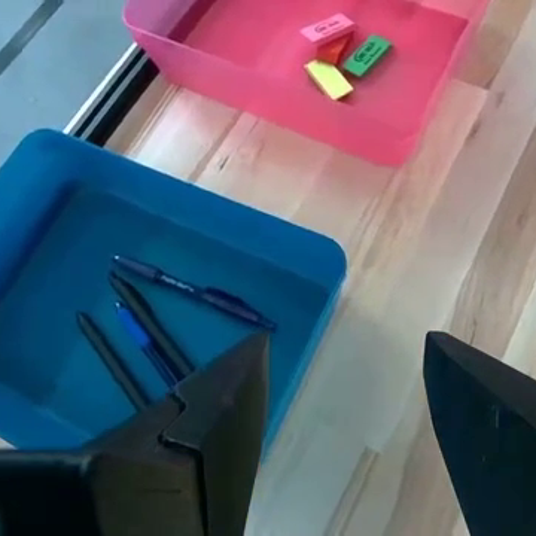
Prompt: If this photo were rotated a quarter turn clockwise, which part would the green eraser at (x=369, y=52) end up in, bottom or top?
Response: bottom

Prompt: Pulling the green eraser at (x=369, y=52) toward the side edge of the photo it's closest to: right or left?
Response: right

